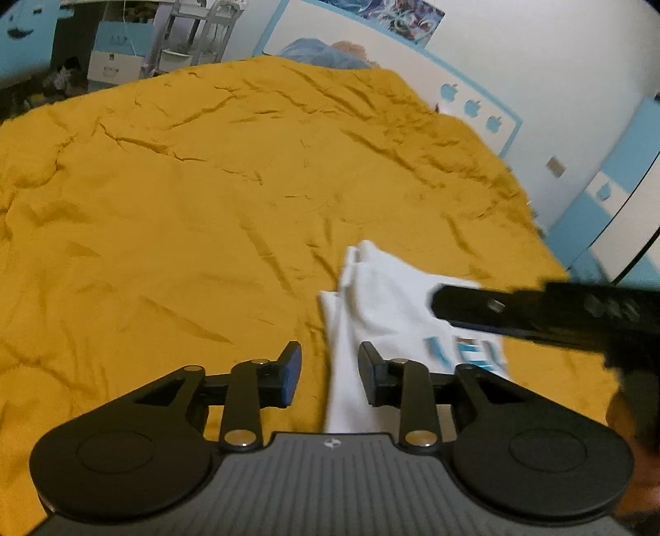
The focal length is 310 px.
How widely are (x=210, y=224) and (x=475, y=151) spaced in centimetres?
131.0

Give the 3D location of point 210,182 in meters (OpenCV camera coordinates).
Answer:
(-0.155, -0.119, 0.356)

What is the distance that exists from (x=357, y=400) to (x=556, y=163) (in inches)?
90.18

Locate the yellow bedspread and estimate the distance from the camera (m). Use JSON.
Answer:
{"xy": [185, 205], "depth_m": 0.307}

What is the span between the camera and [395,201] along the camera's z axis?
0.605 metres

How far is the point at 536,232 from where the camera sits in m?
1.238

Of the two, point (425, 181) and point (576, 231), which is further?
point (576, 231)

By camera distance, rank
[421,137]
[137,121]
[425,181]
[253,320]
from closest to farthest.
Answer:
[253,320], [137,121], [425,181], [421,137]

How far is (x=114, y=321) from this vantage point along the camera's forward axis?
0.183 metres

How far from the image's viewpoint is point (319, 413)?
0.737 ft

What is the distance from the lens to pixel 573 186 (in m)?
1.724

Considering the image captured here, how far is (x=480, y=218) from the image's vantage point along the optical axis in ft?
2.691

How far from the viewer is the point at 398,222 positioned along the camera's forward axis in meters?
0.536

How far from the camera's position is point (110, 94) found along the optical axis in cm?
37.8

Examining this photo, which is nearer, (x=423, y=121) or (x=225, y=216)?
(x=225, y=216)

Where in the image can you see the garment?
(383, 289)

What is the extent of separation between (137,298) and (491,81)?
2.019 metres

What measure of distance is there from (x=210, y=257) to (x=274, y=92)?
26.82 inches

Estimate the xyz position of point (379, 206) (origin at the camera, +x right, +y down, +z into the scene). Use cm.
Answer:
(8.4, -12.7, 54.5)
